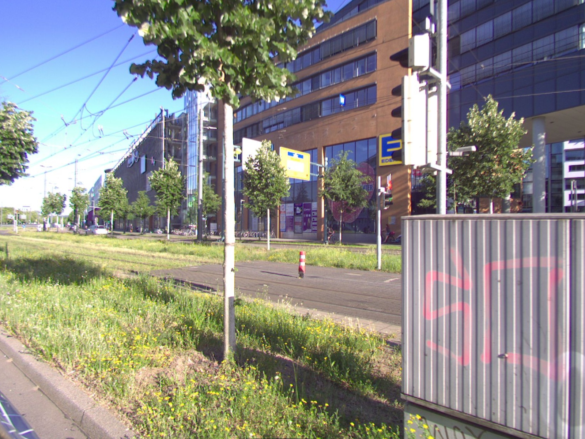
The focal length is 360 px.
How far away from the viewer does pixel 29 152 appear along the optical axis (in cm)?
1187

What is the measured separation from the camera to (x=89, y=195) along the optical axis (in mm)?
44157

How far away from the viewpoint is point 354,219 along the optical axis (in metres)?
38.4

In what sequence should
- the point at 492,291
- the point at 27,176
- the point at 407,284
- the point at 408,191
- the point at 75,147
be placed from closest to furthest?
the point at 492,291, the point at 407,284, the point at 27,176, the point at 75,147, the point at 408,191

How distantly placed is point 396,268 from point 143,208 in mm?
53171

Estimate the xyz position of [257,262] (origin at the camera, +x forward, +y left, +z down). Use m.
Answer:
(16.64, 1.61, 1.91)

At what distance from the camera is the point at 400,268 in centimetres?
1347

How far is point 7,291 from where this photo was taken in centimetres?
708

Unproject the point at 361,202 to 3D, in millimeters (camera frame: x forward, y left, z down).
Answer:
(31582, -5940, -1389)

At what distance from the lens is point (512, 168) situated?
13.9 metres

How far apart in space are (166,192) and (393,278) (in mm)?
20692

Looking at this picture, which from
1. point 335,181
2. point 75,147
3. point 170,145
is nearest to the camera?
point 75,147

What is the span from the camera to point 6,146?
10.8 metres

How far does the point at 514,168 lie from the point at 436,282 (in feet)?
21.0

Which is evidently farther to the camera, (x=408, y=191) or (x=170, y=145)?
(x=170, y=145)

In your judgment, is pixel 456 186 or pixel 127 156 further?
pixel 456 186

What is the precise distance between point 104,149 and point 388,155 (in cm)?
2465

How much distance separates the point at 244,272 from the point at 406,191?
83.4ft

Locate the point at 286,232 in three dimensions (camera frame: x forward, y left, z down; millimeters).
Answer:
(45905, 707, 1618)

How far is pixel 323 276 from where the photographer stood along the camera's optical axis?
12.1 m

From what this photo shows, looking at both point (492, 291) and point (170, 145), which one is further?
point (170, 145)

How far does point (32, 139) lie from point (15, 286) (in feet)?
20.0

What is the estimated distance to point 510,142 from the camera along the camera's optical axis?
1329cm
